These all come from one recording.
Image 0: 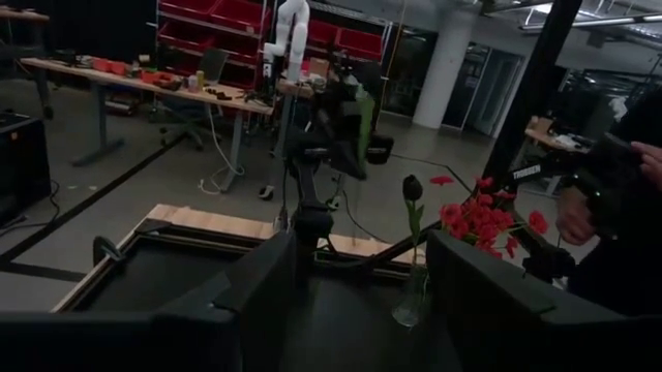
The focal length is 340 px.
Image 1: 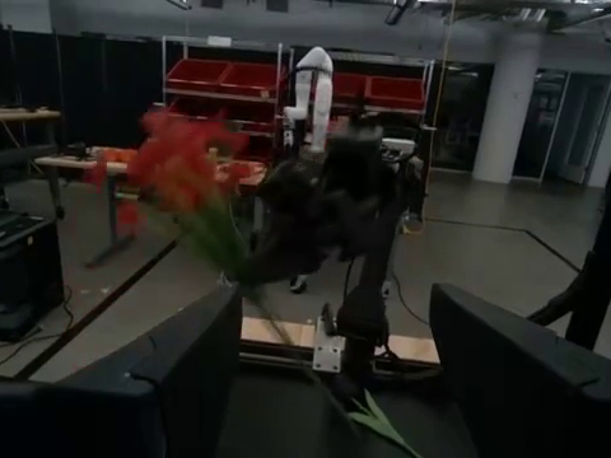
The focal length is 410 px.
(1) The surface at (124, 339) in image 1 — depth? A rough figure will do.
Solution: 2.3 metres
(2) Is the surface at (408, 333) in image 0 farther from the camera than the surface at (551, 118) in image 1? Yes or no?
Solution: No
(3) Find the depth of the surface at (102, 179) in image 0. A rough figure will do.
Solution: 2.8 metres
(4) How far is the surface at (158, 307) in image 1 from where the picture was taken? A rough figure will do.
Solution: 2.7 metres
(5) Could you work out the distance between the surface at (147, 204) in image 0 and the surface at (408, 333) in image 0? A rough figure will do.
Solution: 2.5 metres
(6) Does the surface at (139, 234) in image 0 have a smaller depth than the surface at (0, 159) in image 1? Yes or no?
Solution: Yes
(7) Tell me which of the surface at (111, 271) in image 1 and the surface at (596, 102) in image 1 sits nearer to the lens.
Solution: The surface at (111, 271) in image 1
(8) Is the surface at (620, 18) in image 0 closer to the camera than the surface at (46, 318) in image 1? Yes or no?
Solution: No
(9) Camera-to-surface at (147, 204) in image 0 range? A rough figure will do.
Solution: 2.6 metres
